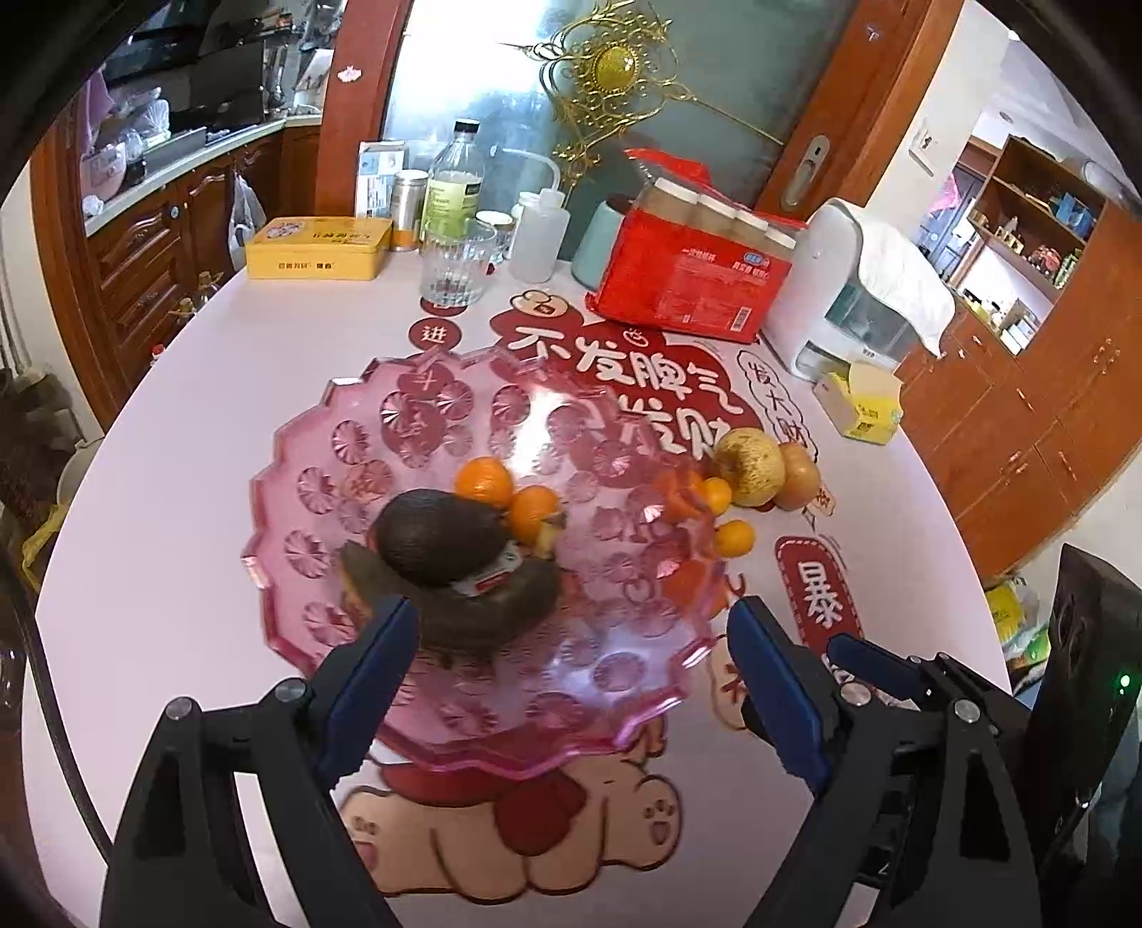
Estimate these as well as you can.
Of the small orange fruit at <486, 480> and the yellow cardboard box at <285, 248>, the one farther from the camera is the yellow cardboard box.
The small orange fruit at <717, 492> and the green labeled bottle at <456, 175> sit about 19.3 inches from each other.
